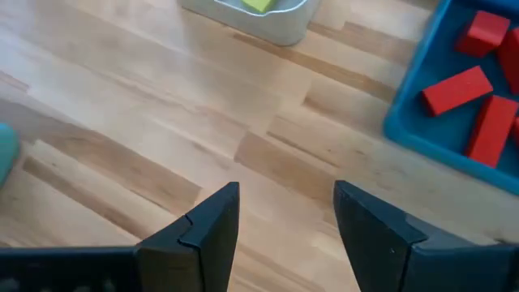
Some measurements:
Q1. Do you think the dark red block located at x=467, y=85 is narrow enough for the gripper fingers if they open to 0.6 inches? Yes or no?
A1. No

Q2. left or right: which way does the white bin located at x=278, y=27 go to reach the orange-red block located at x=496, y=117?
A2. Right

Q3. Would a person carrying the dark red block located at x=467, y=85 over to the white bin located at x=278, y=27 have to move it toward the right or the left side of the photo?
A3. Left

Q4. If the white bin located at x=278, y=27 is your reference, is the orange-red block located at x=496, y=117 up or down in this image?
A4. Down

Q5. To get to the dark red block located at x=467, y=85, does the white bin located at x=278, y=27 need to travel up or down in the frame?
A5. Down

